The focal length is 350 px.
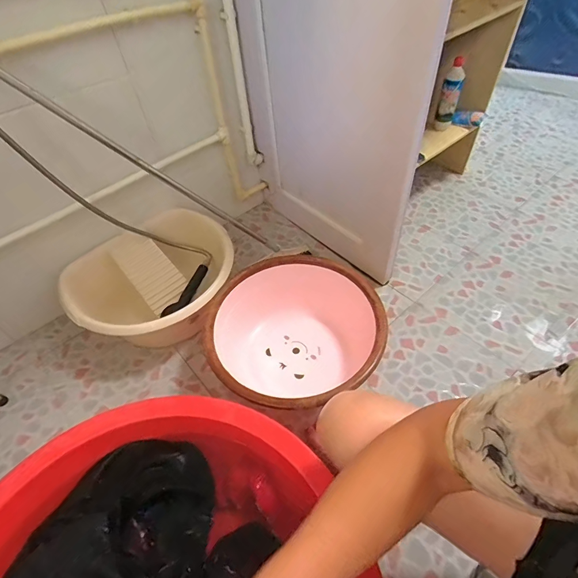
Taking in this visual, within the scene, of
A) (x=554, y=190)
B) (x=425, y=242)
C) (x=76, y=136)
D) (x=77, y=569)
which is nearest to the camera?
(x=77, y=569)

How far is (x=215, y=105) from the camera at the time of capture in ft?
3.252

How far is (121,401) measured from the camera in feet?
2.844

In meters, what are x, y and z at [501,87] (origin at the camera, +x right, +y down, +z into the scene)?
(1.190, -1.132, 1.967)

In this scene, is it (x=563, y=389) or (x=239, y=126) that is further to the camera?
(x=239, y=126)

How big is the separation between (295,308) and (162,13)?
30.15 inches

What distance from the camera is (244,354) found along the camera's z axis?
90.4cm

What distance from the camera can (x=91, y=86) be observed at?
0.792 meters

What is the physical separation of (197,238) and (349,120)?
551mm

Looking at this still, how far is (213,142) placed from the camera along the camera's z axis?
1.049 meters

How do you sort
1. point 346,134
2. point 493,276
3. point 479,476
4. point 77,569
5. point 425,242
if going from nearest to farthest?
point 479,476
point 77,569
point 346,134
point 493,276
point 425,242

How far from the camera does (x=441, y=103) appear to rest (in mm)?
1149

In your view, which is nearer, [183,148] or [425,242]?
[183,148]

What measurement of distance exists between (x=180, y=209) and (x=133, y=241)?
0.165 metres

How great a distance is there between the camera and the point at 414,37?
0.617 m

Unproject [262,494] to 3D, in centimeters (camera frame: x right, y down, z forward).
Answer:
(-4.8, 37.2, 63.6)

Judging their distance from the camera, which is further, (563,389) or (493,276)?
(493,276)

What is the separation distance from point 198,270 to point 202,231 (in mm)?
124

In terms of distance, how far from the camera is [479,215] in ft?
4.129

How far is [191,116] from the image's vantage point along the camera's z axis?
972 mm

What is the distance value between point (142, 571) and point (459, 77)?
1422mm

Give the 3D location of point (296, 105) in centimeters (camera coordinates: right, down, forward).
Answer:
(2.0, -51.7, 98.6)

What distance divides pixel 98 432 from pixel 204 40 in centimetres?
92.8
